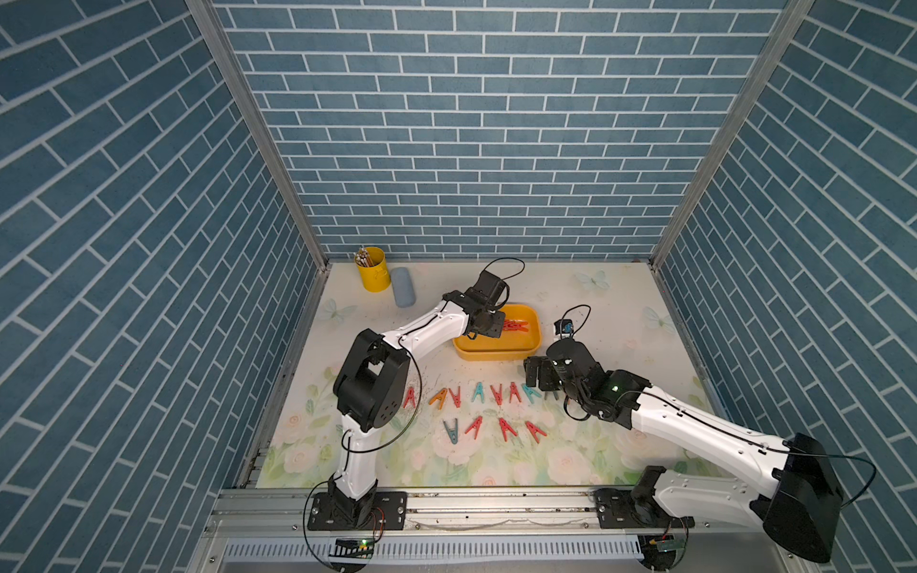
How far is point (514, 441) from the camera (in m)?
0.848
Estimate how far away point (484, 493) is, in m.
0.784
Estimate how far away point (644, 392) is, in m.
0.548
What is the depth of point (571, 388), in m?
0.642
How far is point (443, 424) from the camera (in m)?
0.869
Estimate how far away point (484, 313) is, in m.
0.719
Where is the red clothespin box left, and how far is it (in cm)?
(476, 423), 86.6 cm
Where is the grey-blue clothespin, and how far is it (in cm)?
(453, 433), 84.9 cm
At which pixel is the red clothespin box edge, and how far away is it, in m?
(533, 430), 0.859 m
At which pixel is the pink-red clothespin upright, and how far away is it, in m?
(513, 390), 0.917 m
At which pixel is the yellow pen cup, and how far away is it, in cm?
(376, 278), 108.1 cm
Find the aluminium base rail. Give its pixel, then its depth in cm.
(446, 511), 76.6 cm
